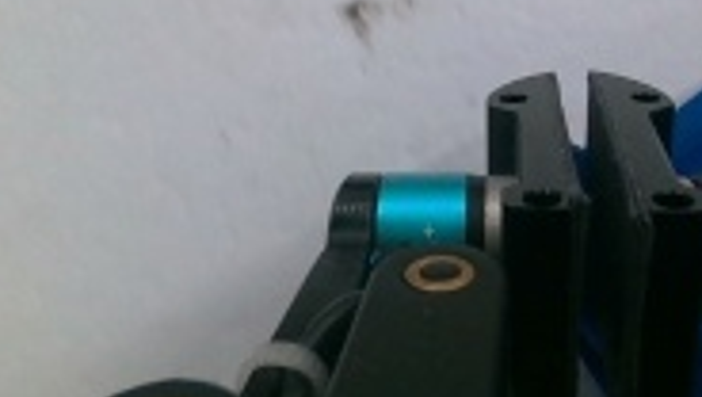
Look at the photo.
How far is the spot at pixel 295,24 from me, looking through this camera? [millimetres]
Measured from the camera, the spot at pixel 295,24 is 145 mm away.
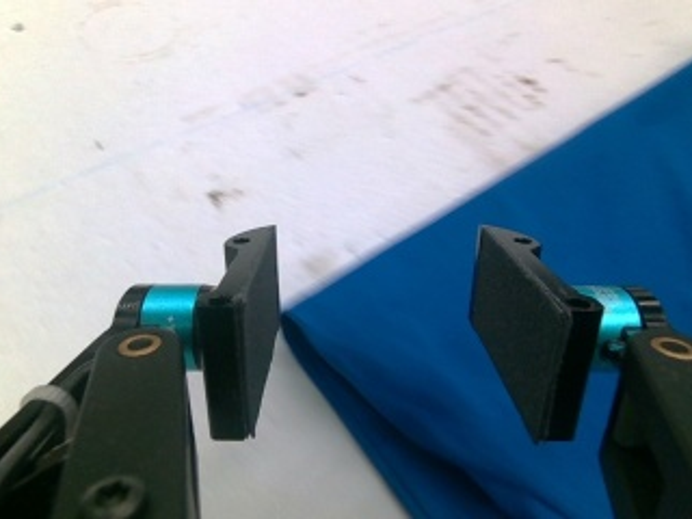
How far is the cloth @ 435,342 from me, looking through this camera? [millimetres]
Measured from the camera, the cloth @ 435,342 is 161 mm away.
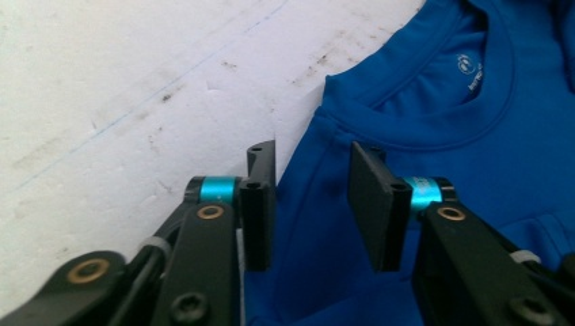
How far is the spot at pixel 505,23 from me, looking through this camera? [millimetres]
Measured from the camera, the spot at pixel 505,23 is 167 mm away.
